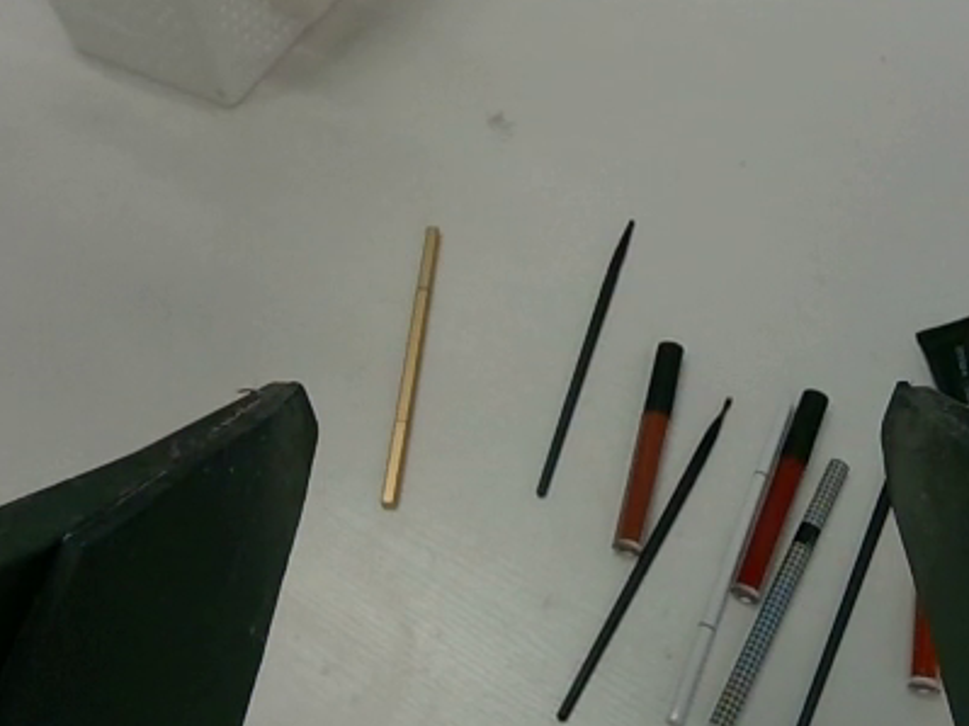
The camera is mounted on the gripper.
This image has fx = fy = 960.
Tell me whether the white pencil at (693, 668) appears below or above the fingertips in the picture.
below
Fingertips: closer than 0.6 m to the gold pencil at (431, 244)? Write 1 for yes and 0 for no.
1
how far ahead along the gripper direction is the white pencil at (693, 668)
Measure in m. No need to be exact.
0.05 m
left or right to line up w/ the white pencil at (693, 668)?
right
